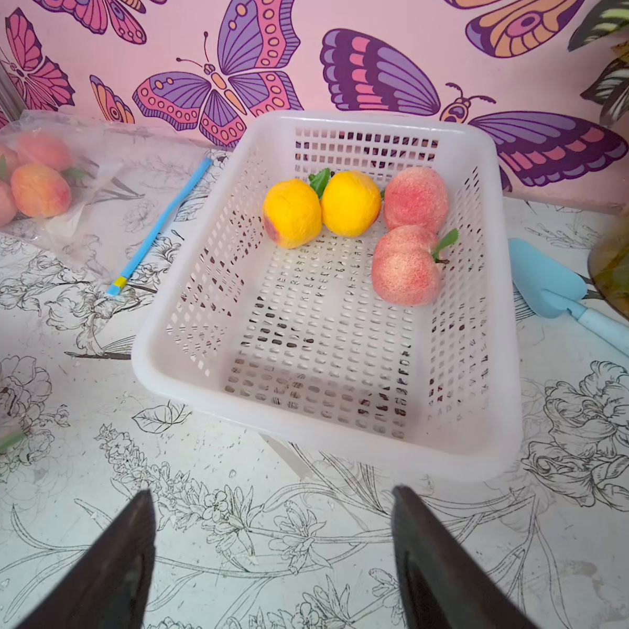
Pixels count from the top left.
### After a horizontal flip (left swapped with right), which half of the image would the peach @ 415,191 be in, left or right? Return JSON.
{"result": "left"}

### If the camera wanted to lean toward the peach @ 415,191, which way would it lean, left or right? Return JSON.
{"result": "right"}

